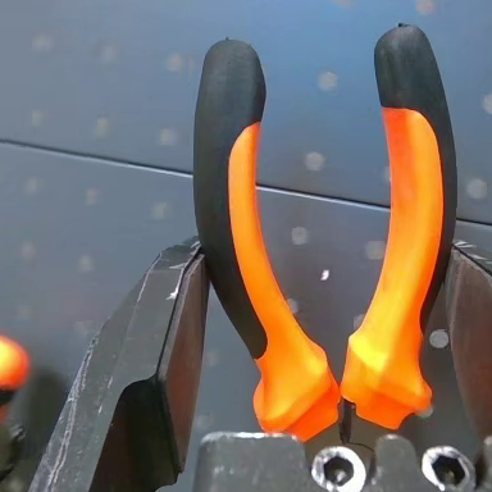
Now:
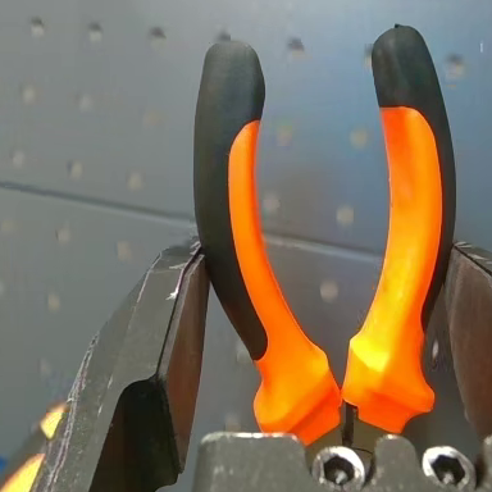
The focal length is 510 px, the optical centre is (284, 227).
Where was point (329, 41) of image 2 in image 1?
out of view
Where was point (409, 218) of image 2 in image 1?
moved
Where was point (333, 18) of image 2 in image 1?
out of view
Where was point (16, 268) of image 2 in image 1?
out of view
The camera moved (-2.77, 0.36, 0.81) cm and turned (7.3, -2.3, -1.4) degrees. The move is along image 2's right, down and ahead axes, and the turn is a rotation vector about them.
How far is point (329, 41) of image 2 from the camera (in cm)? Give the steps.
In image 1: out of view, so can't triangulate
Estimated depth ≈ 16.7 cm
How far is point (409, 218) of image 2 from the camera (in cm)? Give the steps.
In image 1: it moved, so can't triangulate
Estimated depth ≈ 11.8 cm
